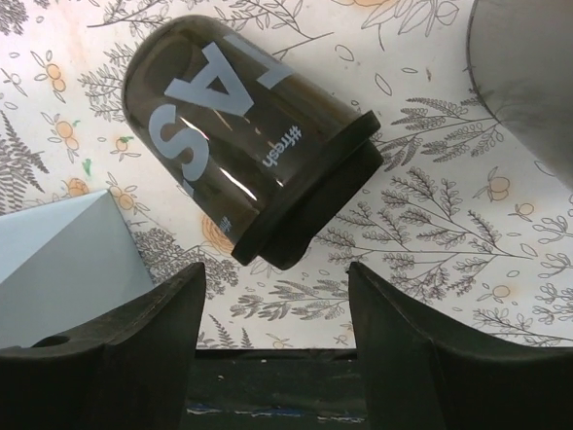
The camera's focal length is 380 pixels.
Depth reading at the spot at pixel (400, 377), in cm?
Answer: Its depth is about 8.5 centimeters.
How far back from the lens is the spot at pixel (553, 178), in cm?
Answer: I'd say 19.4 centimeters.
Which is the more distant of the spot at pixel (402, 368) and the spot at pixel (241, 412)?
Answer: The spot at pixel (241, 412) is further.
Please tell me the depth of the spot at pixel (40, 173) as seen from the camera. Answer in cm.
Answer: 27.4 centimeters or so.
What's the distance to the spot at pixel (1, 296) from the camera position, in cm?
Answer: Its depth is about 17.9 centimeters.
Quick one: depth of the spot at pixel (99, 320), in cm?
Answer: Roughly 8.9 centimeters from the viewpoint.
What is the direct line distance between the spot at pixel (553, 178) and the spot at pixel (1, 296), in cm?
Answer: About 27.8 centimeters, straight-line.
